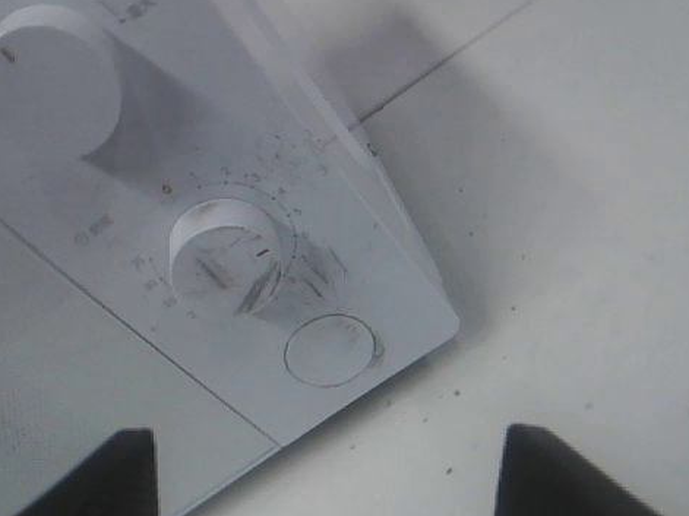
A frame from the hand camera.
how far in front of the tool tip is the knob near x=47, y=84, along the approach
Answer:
~9.6 cm.
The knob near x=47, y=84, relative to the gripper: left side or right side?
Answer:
Left.
